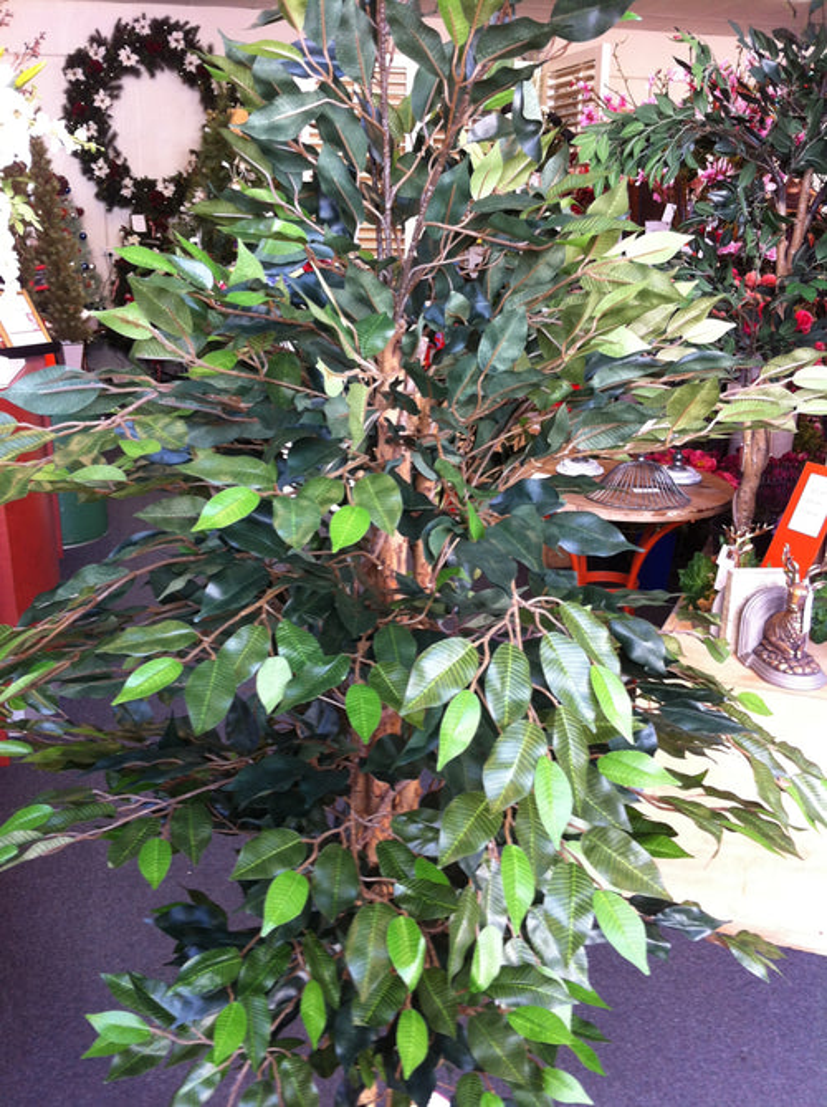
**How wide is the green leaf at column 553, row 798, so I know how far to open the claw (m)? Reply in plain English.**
In reality, the green leaf at column 553, row 798 is 0.029 meters wide.

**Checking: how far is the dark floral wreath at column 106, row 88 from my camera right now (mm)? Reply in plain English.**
The range from the camera to the dark floral wreath at column 106, row 88 is 4719 millimeters.

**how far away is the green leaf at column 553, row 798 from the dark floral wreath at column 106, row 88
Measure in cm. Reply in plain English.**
The Euclidean distance from the dark floral wreath at column 106, row 88 to the green leaf at column 553, row 798 measures 418.1 centimeters.

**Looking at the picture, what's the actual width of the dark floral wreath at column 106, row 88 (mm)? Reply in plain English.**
The physical width of the dark floral wreath at column 106, row 88 comes out to 645 millimeters.

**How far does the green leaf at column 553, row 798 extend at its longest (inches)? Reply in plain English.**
The estimate for the length of the green leaf at column 553, row 798 is 2.7 inches.

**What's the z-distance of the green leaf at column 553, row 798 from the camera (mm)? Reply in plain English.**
The green leaf at column 553, row 798 has a depth from the camera of 1103 millimeters.

